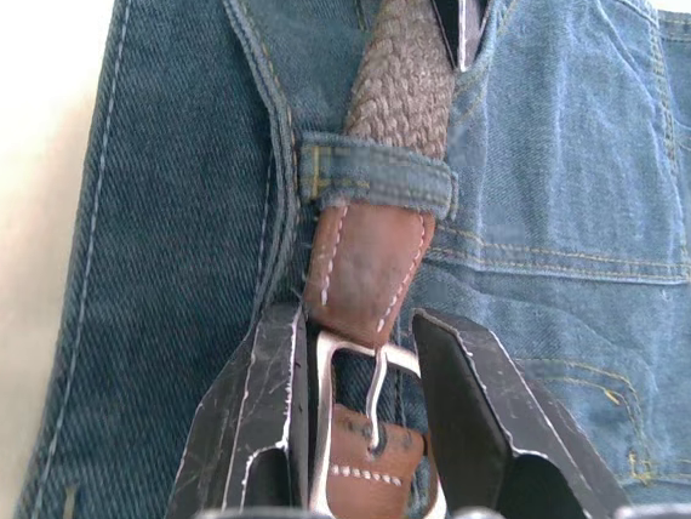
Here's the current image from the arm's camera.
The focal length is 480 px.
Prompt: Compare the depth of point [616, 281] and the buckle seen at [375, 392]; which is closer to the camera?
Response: The buckle seen at [375, 392]

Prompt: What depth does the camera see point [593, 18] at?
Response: 0.226 meters

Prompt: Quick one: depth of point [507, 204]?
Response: 0.168 meters

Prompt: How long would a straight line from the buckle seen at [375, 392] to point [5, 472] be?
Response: 0.072 meters

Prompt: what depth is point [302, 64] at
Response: 0.121 meters

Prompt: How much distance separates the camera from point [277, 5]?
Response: 0.122 meters

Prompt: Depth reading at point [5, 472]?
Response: 0.085 meters

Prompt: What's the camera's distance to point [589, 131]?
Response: 0.211 meters

